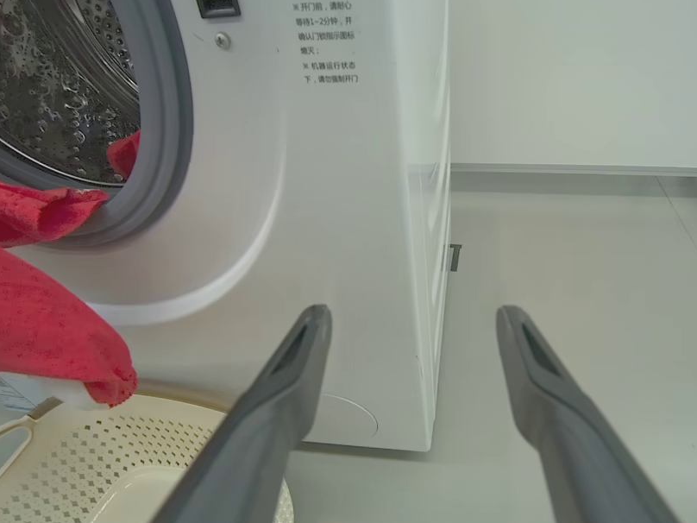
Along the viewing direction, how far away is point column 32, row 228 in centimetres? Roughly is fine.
29
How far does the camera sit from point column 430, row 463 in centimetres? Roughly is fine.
47
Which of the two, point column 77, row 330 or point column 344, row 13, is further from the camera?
point column 77, row 330
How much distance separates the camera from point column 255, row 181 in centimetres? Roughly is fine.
30
